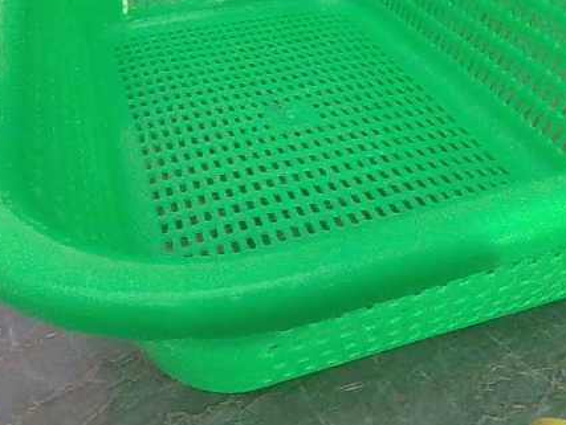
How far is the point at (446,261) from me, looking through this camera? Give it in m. The depth is 0.094 m.
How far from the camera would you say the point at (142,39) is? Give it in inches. The depth is 14.3 in.
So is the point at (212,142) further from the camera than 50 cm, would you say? no
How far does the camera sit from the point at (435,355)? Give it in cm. The camera is 18.3 cm from the point at (435,355).
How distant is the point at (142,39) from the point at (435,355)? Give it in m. Estimated: 0.290 m.
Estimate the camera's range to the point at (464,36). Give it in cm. Close to 30.1 cm.
